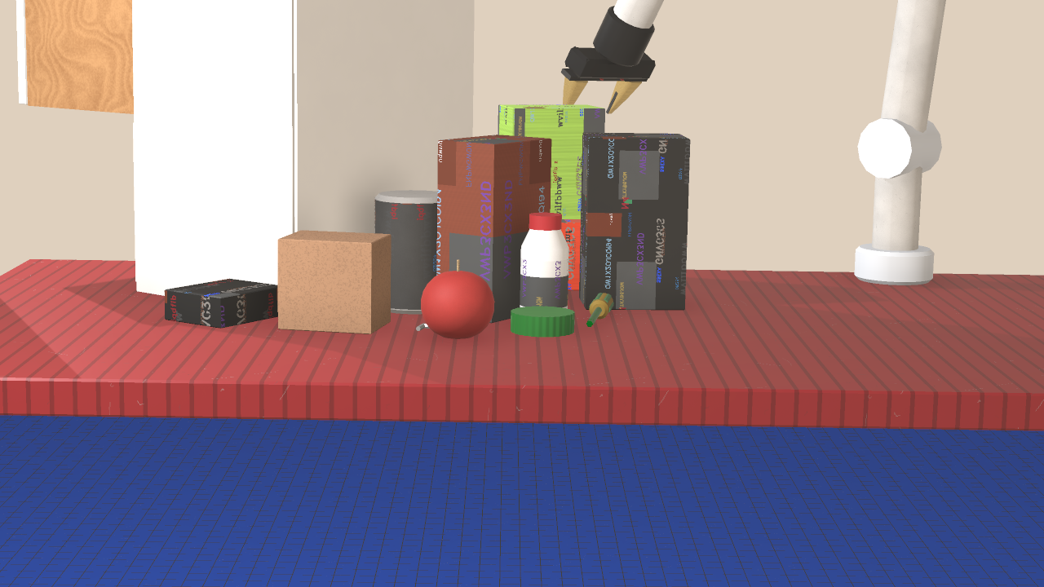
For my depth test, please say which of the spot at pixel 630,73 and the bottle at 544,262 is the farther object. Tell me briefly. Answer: Probably the spot at pixel 630,73.
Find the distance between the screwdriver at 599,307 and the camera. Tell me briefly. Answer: It's roughly 1.72 metres from the lens.
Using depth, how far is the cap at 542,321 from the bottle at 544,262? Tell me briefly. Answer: ~0.07 metres
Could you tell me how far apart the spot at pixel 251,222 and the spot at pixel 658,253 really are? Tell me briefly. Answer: Straight line: 0.39 metres.
